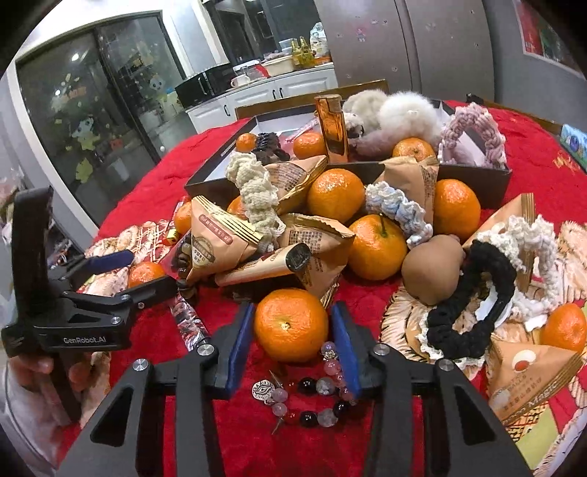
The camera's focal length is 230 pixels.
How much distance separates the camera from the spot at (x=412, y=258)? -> Estimated at 11.0 centimeters.
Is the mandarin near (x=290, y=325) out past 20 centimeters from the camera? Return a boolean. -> false
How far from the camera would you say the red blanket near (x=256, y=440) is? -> Approximately 8.6 centimeters.
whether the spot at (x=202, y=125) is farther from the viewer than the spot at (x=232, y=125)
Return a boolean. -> true
